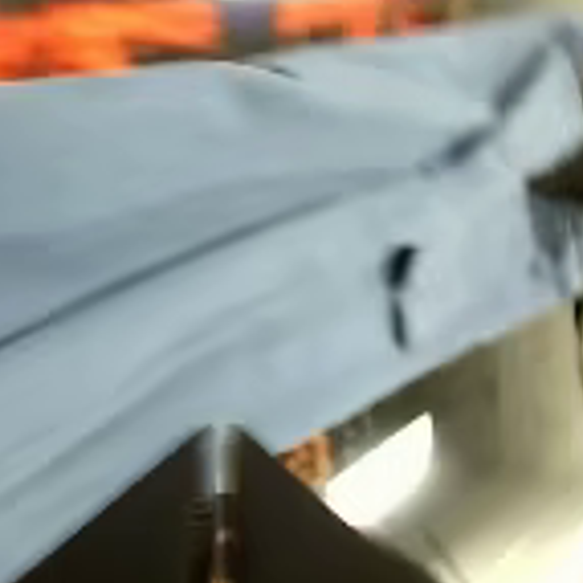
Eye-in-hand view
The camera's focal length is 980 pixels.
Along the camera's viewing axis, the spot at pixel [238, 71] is 41.7 cm out.
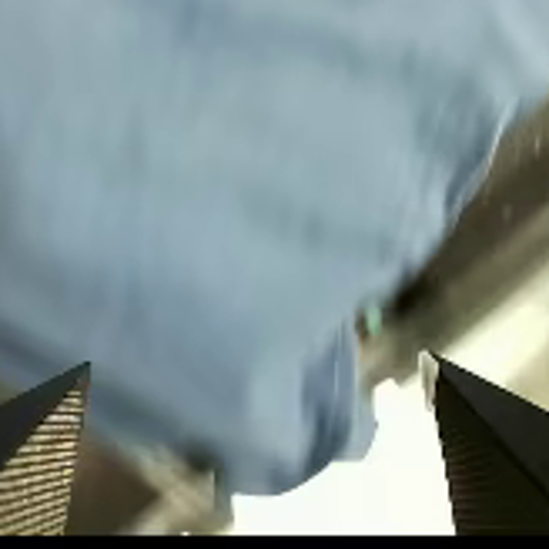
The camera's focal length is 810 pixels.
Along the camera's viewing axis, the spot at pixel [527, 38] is 42.5 cm out.
